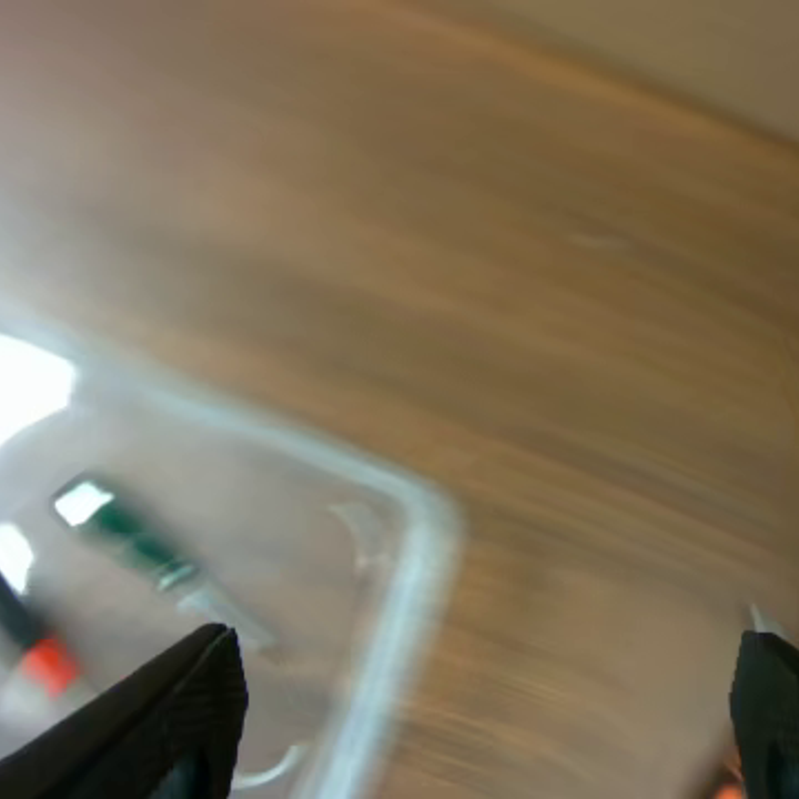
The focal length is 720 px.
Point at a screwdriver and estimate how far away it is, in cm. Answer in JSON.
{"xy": [100, 513], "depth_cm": 35.1}
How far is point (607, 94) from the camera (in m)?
0.43
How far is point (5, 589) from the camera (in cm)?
34.0
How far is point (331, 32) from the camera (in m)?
0.41
